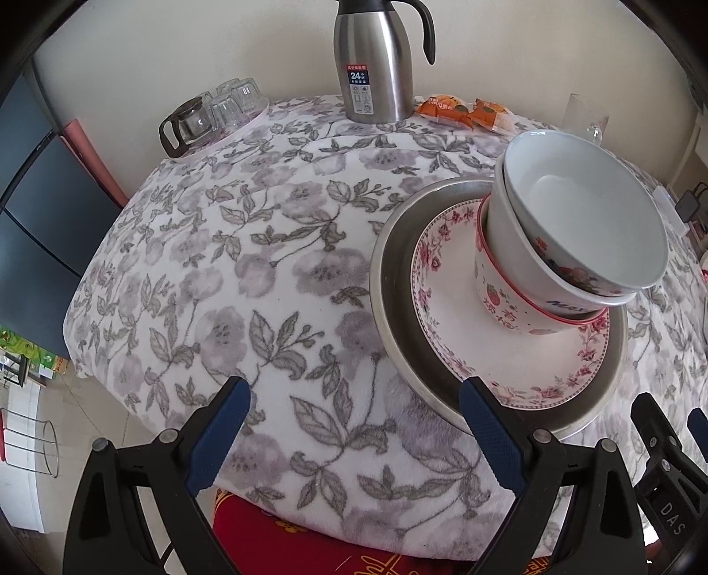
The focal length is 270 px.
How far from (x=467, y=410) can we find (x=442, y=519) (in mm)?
136

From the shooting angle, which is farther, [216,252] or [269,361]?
[216,252]

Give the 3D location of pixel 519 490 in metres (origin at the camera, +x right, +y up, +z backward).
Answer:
(0.048, -0.053, -0.053)

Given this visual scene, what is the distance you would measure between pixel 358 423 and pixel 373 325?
0.084 meters

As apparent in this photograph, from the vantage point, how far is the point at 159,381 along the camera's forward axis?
23.9cm

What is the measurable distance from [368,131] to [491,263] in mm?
357

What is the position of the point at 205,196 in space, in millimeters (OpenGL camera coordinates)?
(-236, 174, -365)

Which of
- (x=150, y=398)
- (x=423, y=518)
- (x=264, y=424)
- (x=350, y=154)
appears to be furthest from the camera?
(x=350, y=154)

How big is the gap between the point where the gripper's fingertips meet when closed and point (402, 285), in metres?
0.079

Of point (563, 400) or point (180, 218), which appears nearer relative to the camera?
point (563, 400)

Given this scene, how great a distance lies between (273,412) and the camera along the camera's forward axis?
8.39 inches

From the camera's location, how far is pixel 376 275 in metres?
0.185

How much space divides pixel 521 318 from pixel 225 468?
0.866 ft

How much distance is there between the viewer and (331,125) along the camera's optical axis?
40.3 centimetres

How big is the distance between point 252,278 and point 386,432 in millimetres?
202

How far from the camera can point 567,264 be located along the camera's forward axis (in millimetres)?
89

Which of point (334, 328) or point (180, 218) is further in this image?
point (180, 218)

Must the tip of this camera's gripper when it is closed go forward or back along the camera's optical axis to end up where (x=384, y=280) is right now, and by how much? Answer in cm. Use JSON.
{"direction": "forward", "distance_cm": 5.2}

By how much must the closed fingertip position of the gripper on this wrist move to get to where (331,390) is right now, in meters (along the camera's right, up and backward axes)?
(-0.018, -0.037, -0.085)

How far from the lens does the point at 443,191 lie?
0.218 metres

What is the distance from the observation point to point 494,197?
125mm

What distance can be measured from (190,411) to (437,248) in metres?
0.275

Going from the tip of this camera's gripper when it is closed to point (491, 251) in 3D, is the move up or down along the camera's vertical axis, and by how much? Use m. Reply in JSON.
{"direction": "up", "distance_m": 0.065}

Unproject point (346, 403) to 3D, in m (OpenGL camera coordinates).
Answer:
(-0.005, -0.080, -0.209)

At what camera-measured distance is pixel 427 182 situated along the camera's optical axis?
0.306 meters

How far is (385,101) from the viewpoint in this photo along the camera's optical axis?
1.144 feet

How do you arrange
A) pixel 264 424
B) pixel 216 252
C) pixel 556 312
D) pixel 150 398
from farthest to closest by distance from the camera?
pixel 216 252
pixel 150 398
pixel 264 424
pixel 556 312
